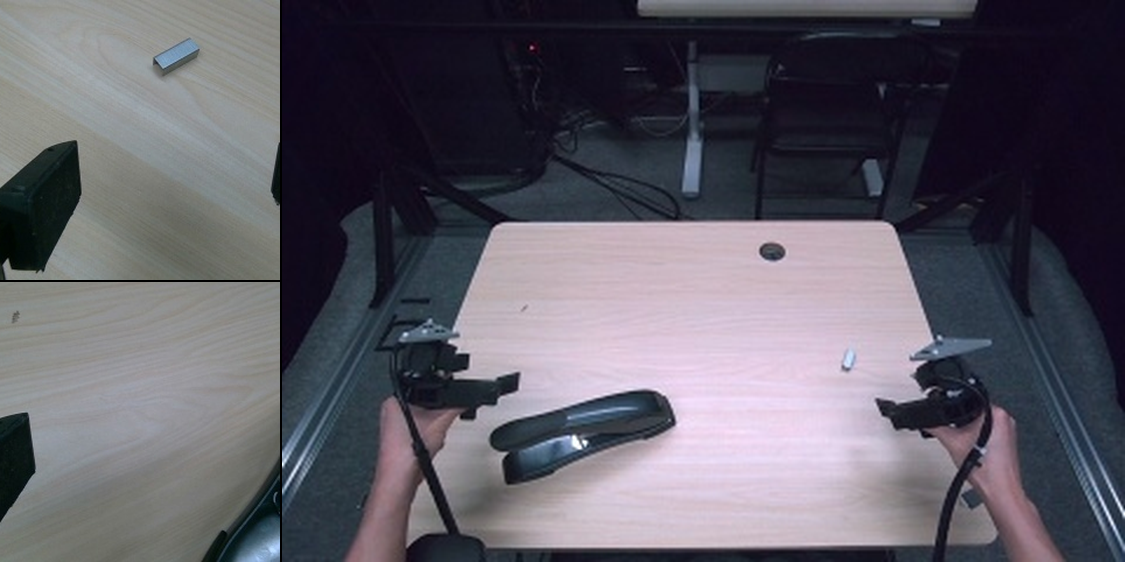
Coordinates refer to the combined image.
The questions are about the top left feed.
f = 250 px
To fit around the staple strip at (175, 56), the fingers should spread 1.4 centimetres.
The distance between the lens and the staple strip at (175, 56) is 18.5 centimetres.
